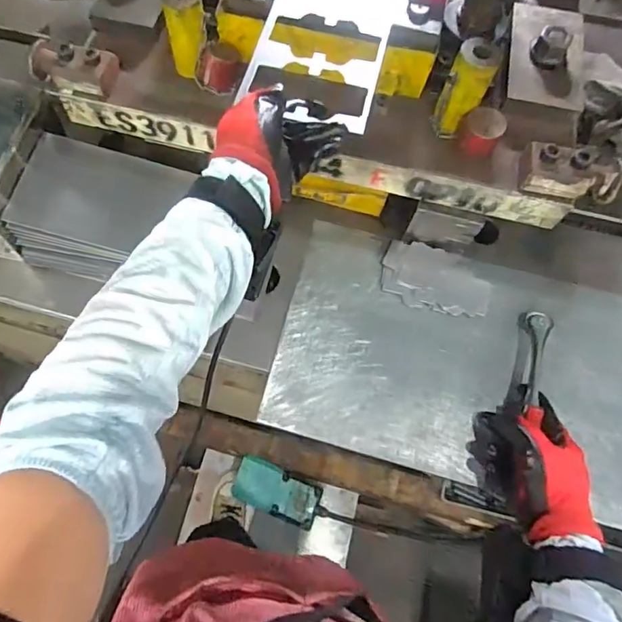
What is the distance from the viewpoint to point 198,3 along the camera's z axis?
19.73 inches

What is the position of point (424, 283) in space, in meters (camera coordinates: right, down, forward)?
(0.134, -0.035, 0.645)

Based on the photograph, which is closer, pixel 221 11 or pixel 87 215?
pixel 221 11

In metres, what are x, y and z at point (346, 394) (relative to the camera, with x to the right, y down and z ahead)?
(0.038, 0.091, 0.610)

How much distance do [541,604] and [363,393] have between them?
24.0 cm

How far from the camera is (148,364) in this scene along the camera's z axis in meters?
0.307

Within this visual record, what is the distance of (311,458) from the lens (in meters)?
1.327

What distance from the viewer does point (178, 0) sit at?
502 mm

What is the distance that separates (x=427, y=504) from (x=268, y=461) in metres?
0.390

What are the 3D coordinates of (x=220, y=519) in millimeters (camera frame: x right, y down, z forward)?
(-214, 480, 1273)

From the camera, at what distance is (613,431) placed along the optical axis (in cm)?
62.1

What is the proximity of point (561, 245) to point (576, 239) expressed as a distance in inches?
0.82

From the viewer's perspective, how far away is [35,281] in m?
0.645

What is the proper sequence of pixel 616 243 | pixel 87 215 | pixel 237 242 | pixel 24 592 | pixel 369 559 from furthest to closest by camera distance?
pixel 369 559 → pixel 616 243 → pixel 87 215 → pixel 237 242 → pixel 24 592

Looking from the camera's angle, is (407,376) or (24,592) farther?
(407,376)

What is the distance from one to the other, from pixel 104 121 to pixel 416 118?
362 mm

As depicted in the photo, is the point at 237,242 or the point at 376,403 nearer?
the point at 237,242

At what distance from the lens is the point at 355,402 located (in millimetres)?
608

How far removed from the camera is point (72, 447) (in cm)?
26.2

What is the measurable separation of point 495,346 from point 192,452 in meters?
0.926

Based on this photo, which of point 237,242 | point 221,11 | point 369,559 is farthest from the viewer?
point 369,559

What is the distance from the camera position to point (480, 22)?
0.557 meters

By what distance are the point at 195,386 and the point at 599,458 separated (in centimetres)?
73.8
